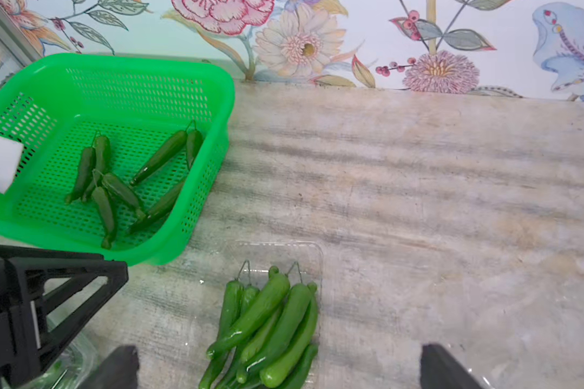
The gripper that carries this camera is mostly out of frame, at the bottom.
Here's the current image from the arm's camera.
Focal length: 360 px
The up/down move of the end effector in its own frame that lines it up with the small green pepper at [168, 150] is 0.123 m down.
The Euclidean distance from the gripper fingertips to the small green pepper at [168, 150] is 0.450 m.
